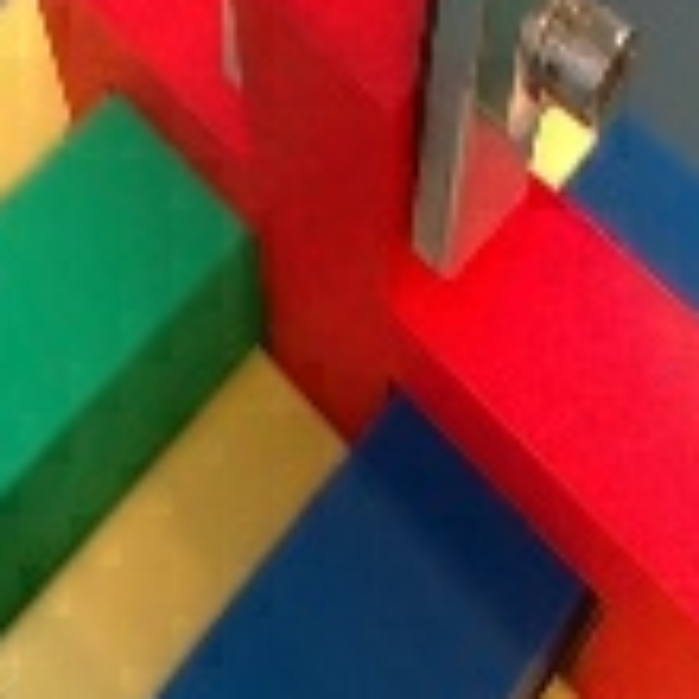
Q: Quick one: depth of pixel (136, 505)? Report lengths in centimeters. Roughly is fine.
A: About 18 centimeters.
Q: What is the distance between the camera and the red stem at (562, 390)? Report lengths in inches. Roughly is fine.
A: Depth: 6 inches.
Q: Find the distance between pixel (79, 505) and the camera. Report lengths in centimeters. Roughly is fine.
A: 17 centimeters, roughly.
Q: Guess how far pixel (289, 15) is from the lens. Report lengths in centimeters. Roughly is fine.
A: Estimated at 13 centimeters.
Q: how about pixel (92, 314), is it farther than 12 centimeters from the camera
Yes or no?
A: Yes
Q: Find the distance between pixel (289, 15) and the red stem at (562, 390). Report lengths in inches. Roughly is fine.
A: About 2 inches apart.
